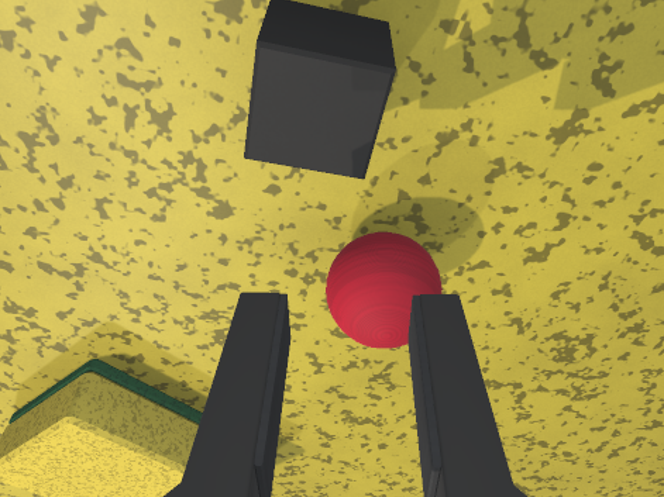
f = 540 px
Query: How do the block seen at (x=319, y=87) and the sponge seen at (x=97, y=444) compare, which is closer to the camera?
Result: The block
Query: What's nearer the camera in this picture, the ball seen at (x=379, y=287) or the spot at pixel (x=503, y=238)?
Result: The ball seen at (x=379, y=287)
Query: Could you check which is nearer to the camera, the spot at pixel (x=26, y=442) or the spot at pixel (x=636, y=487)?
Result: The spot at pixel (x=26, y=442)
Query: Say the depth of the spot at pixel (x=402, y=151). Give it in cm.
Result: 17.3 cm
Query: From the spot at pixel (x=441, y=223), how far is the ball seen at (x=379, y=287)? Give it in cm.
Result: 4.1 cm
